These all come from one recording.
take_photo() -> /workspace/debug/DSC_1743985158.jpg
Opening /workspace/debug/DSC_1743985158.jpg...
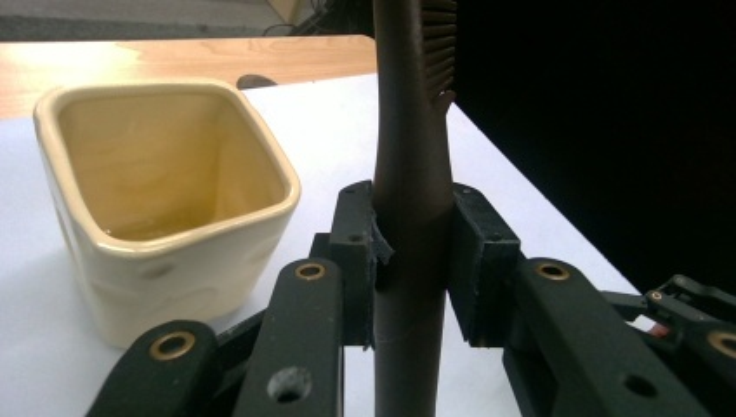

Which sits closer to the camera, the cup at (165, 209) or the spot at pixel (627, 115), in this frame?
cup at (165, 209)
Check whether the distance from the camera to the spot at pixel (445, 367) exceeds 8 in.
yes
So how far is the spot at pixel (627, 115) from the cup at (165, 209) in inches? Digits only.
40.1
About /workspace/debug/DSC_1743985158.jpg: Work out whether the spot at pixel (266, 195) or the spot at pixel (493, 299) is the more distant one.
spot at pixel (266, 195)
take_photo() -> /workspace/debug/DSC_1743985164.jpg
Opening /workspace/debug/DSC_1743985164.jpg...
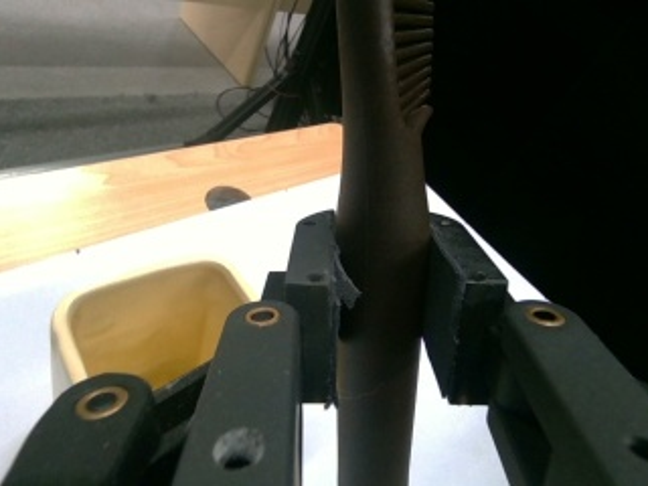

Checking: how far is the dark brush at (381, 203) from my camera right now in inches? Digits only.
3.4
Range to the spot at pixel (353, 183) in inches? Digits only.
3.5
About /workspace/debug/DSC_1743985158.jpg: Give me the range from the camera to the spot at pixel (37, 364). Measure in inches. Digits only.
7.0
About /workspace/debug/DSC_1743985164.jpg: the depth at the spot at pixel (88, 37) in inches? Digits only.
66.5
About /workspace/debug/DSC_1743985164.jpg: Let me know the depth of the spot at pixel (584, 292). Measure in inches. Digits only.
40.9
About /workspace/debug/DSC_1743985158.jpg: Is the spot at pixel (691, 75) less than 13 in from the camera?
no
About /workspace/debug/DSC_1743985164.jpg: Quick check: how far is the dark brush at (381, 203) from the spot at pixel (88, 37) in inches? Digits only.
79.0
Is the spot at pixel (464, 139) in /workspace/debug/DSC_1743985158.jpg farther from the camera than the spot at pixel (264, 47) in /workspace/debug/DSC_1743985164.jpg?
no
